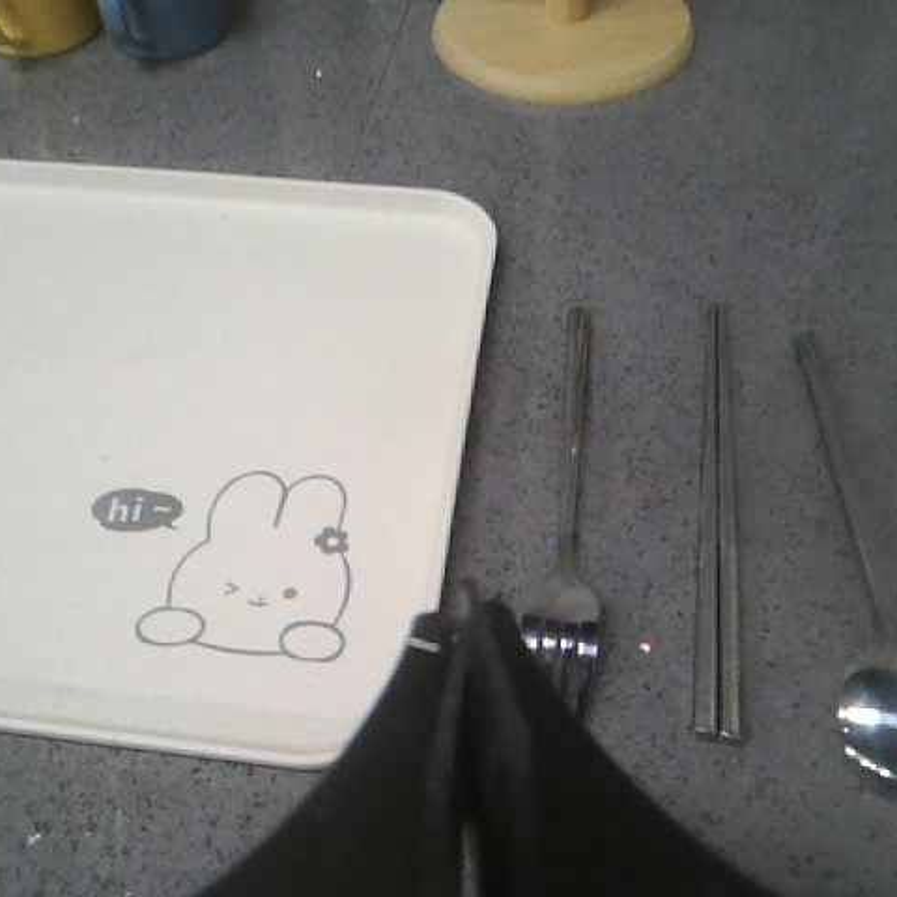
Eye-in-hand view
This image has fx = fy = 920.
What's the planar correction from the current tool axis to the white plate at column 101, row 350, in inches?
left 5.7 inches and down 1.2 inches
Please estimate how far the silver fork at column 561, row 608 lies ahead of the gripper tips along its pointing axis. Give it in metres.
around 0.162 metres
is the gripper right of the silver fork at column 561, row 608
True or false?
false
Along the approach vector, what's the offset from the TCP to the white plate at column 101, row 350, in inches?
around 10.3 inches
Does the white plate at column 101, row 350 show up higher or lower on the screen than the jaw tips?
higher
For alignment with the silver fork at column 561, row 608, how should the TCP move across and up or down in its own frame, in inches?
right 1.3 inches and down 3.5 inches
